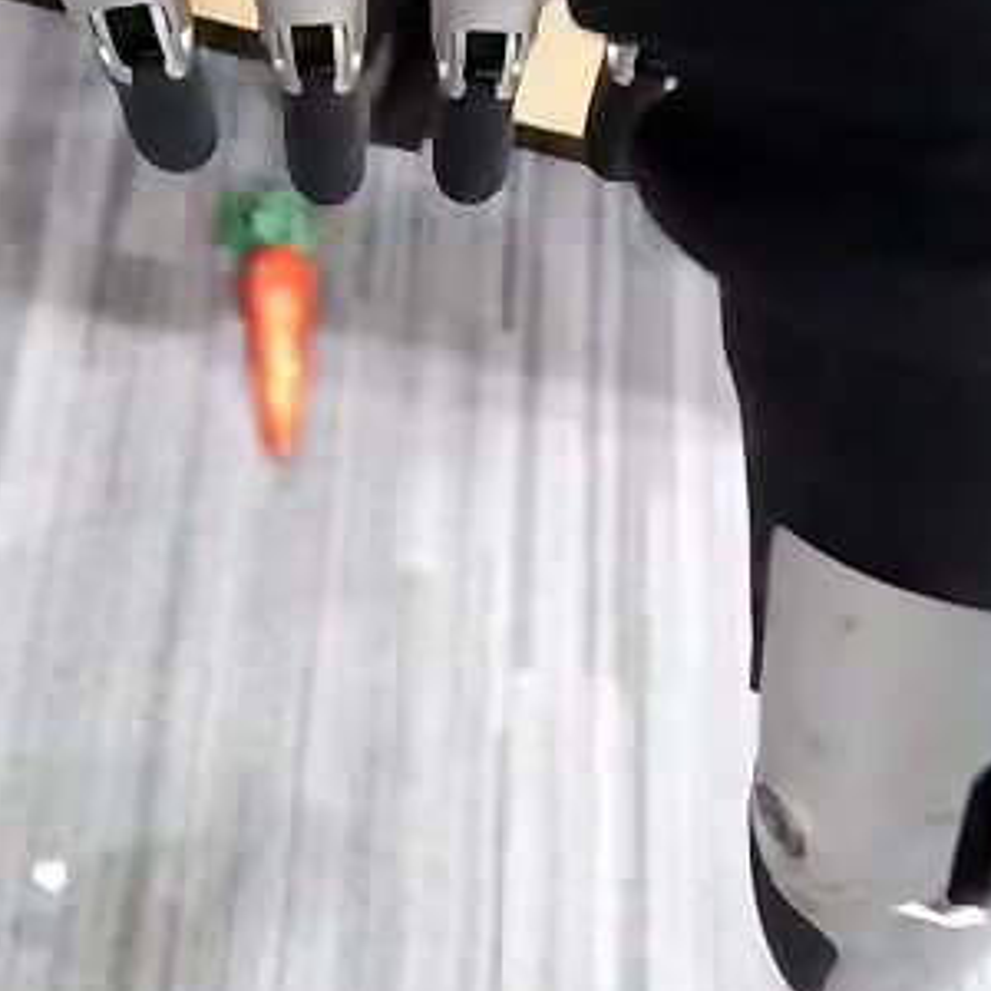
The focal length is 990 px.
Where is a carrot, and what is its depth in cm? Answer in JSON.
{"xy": [275, 285], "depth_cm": 67.5}
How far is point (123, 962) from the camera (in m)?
0.57
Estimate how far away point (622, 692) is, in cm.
70.7
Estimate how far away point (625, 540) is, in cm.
74.4
